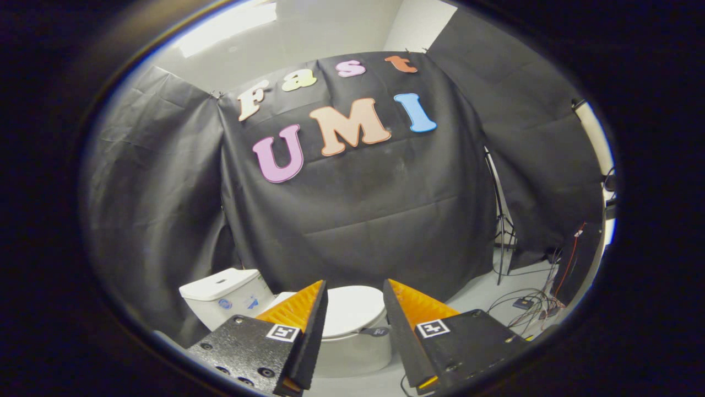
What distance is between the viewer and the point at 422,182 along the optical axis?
0.75 m

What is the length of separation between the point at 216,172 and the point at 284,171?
17.62 inches

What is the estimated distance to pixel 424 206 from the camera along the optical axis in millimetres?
738

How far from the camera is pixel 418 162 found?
2.513 feet

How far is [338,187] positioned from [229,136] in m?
0.85

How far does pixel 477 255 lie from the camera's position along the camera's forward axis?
0.77 meters

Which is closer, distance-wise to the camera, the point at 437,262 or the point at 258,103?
the point at 437,262

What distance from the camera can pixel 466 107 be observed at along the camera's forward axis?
0.77 meters

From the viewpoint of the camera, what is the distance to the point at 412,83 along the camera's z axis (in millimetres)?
825

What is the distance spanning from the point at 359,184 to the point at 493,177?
759mm

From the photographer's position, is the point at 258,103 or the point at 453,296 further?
the point at 258,103

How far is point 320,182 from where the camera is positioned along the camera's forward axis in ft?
2.57

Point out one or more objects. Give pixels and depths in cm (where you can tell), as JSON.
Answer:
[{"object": "toilet lid", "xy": [352, 309], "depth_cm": 38.8}, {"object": "cistern", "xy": [222, 295]}]

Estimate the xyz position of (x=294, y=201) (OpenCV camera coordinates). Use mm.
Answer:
(-290, -5, 782)

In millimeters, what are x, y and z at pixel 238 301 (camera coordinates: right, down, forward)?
(-377, 361, 374)

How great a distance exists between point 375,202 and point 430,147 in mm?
410

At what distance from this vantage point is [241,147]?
0.84 meters
